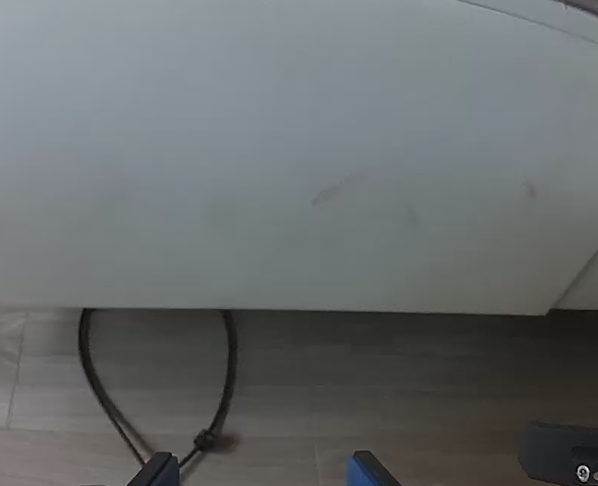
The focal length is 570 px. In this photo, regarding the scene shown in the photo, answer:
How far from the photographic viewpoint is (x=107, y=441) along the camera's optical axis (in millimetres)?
395

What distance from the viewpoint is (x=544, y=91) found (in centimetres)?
24.3

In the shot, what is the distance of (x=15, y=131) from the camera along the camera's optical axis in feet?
0.77

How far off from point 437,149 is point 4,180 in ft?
0.70

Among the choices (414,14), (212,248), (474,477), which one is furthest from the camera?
(474,477)

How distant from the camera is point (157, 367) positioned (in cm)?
44.6

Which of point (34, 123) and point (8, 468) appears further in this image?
point (8, 468)

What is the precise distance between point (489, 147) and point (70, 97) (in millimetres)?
195

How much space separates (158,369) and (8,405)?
0.419 ft

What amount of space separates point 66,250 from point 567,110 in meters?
0.28

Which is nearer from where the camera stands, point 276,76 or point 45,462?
point 276,76

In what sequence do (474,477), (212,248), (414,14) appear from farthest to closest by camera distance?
(474,477), (212,248), (414,14)

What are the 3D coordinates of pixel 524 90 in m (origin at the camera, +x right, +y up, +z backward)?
(0.104, 0.072, -0.241)

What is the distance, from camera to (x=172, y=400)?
430 millimetres

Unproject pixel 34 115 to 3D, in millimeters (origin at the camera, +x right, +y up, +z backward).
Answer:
(-116, 60, -231)

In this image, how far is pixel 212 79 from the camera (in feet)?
0.76

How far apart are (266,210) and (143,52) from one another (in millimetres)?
110

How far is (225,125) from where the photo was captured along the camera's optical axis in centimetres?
25.2

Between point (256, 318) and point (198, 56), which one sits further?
point (256, 318)

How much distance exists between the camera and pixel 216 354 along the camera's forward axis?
0.47 metres

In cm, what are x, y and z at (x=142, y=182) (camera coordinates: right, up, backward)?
(-7.6, 3.1, -27.4)

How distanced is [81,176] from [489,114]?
0.20 meters

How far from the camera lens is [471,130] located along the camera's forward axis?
0.26 m
